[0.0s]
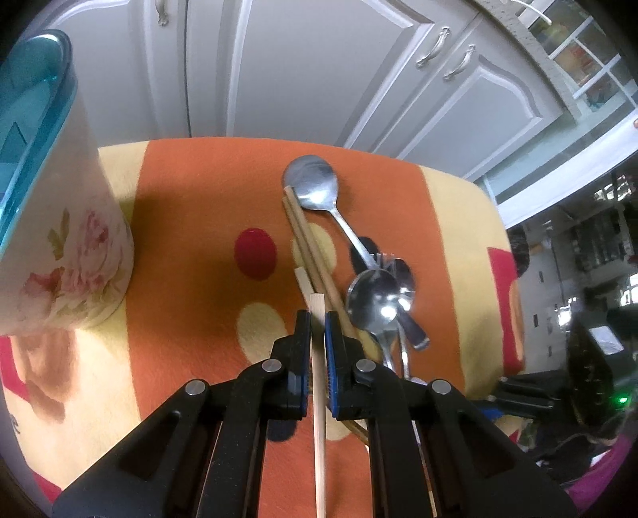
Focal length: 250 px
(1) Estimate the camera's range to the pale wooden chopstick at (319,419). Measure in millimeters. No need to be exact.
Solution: Around 113 mm
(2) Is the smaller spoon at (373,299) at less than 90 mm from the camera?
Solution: No
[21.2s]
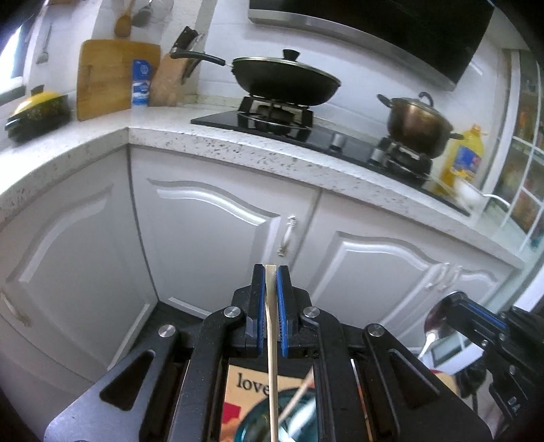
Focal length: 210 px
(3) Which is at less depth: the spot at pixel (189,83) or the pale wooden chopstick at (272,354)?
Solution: The pale wooden chopstick at (272,354)
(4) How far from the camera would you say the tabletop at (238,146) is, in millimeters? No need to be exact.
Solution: Around 339 mm
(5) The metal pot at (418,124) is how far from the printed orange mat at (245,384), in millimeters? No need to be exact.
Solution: Around 739 mm
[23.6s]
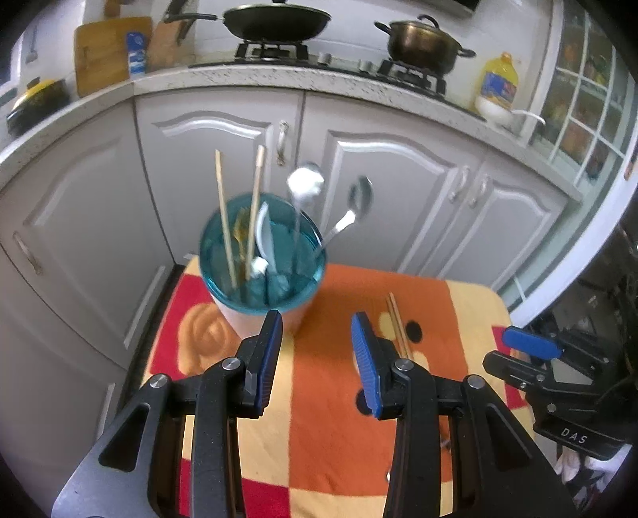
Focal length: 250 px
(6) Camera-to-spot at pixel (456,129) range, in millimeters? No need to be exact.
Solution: Around 423 mm
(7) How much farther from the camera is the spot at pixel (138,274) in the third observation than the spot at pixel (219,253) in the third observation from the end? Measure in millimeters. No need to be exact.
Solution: 486 mm
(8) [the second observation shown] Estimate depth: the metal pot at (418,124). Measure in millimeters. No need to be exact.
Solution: Around 444 mm
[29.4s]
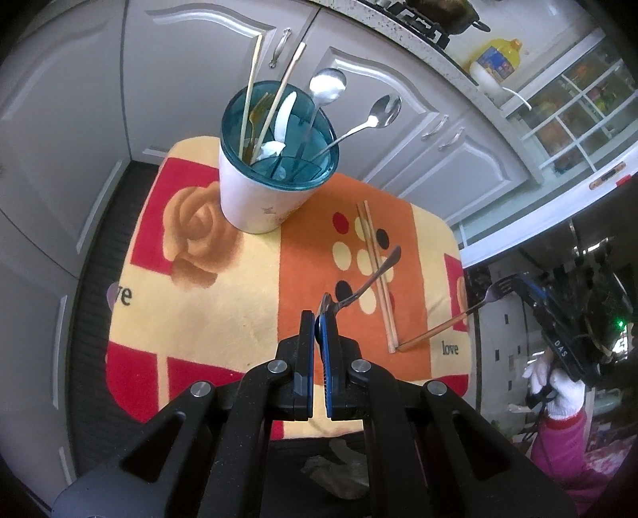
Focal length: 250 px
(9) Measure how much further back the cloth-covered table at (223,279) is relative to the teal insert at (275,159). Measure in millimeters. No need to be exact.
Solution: Around 35 mm
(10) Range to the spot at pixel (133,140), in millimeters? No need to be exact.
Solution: Around 585 mm
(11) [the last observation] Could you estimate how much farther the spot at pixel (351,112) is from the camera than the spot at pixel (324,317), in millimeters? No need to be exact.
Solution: Around 433 mm
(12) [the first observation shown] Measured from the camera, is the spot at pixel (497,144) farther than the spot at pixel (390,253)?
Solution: Yes
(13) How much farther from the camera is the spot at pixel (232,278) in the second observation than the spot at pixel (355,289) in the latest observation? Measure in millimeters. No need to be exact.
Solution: 227 mm
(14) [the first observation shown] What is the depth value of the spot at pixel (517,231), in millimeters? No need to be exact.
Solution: Around 782 mm
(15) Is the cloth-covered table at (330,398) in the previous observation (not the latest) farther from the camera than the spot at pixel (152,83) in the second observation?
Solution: No
